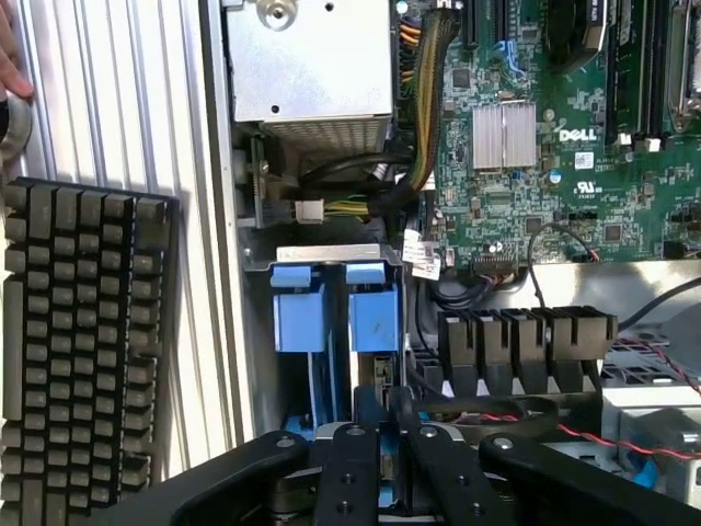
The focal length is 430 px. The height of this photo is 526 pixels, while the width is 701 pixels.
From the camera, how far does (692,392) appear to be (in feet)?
0.810

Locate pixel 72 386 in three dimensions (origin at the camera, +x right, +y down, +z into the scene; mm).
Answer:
(-221, 94, 340)

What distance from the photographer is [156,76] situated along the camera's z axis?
334 millimetres

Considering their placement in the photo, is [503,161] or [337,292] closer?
[337,292]

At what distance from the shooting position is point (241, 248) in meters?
0.180

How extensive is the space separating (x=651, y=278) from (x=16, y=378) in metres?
0.504

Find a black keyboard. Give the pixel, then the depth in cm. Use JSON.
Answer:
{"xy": [82, 340], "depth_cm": 32.9}

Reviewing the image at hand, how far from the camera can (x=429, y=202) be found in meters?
0.267

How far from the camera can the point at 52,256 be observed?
1.064 ft

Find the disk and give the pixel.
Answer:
[383,487]

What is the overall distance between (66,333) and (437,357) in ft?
0.931

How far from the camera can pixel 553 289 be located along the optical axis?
1.095 feet

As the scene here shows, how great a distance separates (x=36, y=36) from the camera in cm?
33.3

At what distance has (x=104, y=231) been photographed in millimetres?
315

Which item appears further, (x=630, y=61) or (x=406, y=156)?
(x=630, y=61)

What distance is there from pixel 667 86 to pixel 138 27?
0.389 meters

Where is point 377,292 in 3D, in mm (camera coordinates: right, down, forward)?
(12, 11, 190)

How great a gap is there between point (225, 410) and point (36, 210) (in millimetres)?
216

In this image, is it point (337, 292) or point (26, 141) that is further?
point (26, 141)
